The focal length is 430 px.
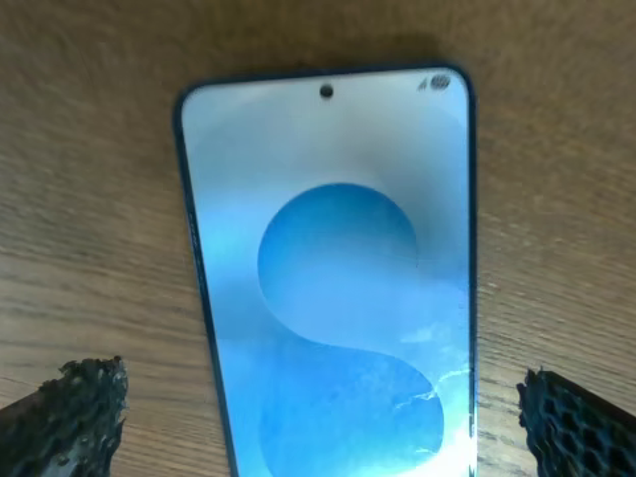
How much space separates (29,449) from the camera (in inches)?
2.57

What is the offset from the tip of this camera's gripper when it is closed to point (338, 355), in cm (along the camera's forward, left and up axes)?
(2.8, -0.4, 0.0)

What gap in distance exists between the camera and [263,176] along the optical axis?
0.365ft

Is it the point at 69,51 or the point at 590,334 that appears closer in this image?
the point at 69,51

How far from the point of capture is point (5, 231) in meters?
0.117

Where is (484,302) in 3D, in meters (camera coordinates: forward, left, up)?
(0.132, -0.052, -0.020)

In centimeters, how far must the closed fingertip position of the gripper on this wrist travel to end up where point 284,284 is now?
3.3

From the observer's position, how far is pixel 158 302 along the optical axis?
124mm

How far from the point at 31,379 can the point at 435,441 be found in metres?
0.122

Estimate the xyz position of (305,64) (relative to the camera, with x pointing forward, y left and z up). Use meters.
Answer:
(0.114, 0.003, 0.046)

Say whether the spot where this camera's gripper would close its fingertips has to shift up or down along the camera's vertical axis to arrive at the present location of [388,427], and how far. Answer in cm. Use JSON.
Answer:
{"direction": "down", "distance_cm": 2.3}

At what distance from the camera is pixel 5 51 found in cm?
10.8

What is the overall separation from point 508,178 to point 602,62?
4.2cm

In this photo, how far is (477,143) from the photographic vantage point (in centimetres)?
12.1

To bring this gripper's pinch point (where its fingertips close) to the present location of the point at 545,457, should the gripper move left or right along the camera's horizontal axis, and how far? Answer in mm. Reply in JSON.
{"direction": "right", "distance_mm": 46}

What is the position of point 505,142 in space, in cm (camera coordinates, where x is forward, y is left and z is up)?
(12.2, -5.4, 2.8)

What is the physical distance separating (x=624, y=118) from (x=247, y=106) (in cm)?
11.0

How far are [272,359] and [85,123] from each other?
8.0 centimetres

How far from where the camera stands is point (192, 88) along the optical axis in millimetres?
113

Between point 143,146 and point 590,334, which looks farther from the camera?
point 590,334

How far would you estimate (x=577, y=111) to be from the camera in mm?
122

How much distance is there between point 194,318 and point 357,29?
0.092 metres

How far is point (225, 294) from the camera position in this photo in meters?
0.119

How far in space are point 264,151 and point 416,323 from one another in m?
0.064
